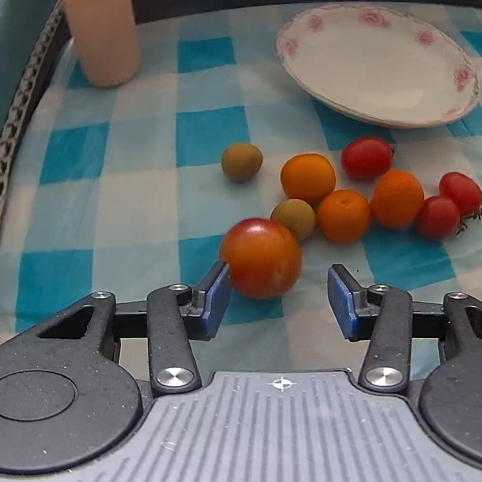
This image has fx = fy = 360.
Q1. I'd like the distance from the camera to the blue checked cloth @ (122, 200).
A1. 0.225m

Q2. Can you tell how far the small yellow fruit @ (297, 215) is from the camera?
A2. 0.206m

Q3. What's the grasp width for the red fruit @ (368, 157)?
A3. 0.036m

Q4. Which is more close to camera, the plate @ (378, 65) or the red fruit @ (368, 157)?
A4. the red fruit

